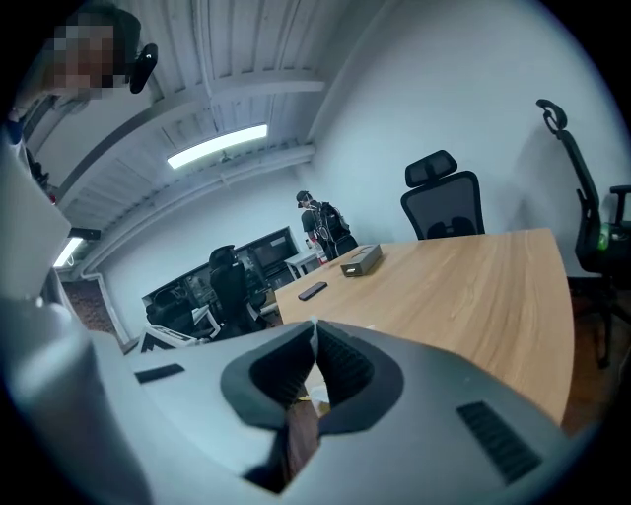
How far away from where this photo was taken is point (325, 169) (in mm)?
2460

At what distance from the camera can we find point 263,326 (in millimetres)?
1208

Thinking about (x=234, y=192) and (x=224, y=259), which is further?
(x=234, y=192)

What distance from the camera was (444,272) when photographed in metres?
0.379

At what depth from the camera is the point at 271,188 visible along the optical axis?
286.5 cm

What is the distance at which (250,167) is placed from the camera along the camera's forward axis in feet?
7.078

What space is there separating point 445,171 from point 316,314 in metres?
1.112

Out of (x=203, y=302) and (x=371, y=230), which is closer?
(x=371, y=230)

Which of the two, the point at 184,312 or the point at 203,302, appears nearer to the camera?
the point at 184,312

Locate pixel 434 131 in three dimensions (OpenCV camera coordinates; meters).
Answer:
(1.000, -0.990, 0.846)

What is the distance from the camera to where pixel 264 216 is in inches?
111.71

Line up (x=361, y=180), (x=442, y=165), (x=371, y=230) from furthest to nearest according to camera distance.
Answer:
(x=371, y=230)
(x=361, y=180)
(x=442, y=165)

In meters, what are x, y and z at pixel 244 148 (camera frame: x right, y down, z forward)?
(-1.334, -1.921, 2.351)

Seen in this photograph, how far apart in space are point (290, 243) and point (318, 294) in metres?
2.589

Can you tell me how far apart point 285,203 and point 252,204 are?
0.653m

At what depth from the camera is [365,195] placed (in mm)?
1956

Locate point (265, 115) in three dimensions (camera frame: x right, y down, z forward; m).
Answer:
(-0.762, -2.093, 1.802)

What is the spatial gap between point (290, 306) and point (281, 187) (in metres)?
2.792

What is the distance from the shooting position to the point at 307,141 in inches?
94.74

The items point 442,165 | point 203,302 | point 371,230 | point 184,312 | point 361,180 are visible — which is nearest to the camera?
point 442,165

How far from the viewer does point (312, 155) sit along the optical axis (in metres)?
2.627

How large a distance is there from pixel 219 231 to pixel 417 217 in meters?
3.019

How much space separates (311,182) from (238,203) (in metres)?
1.510
